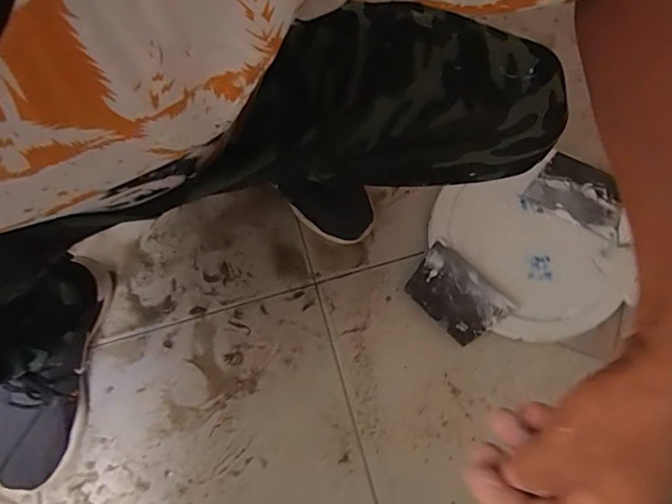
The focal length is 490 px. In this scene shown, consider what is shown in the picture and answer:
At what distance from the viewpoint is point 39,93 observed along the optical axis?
0.198m

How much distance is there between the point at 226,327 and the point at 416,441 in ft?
1.031

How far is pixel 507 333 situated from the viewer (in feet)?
2.240

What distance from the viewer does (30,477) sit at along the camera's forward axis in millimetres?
642

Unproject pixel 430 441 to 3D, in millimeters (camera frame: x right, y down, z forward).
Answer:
(129, 257, 664)

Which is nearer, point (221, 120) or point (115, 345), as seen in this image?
point (221, 120)

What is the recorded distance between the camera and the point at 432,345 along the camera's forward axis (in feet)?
2.307

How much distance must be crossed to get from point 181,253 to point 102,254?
0.117 meters

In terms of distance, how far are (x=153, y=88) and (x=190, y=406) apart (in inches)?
22.17

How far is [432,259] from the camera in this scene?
72.1 centimetres

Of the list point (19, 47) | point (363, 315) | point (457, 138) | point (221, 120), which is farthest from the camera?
point (363, 315)

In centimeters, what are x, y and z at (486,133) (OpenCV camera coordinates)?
(12.6, -10.0, 40.5)

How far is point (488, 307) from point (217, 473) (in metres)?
0.431

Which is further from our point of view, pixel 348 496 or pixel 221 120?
pixel 348 496

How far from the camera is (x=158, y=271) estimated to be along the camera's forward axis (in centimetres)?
77.2

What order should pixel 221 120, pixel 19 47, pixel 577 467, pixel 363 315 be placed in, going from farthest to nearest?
pixel 363 315, pixel 221 120, pixel 577 467, pixel 19 47

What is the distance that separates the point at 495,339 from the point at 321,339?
25.4cm

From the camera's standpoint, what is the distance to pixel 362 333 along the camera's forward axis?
71.9cm

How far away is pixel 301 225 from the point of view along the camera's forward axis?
0.773 meters

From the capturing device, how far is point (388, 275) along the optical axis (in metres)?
0.745

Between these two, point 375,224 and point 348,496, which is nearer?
point 348,496

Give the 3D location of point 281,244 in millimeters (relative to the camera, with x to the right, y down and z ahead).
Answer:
(-82, -11, 768)

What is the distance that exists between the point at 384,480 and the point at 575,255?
0.429 m
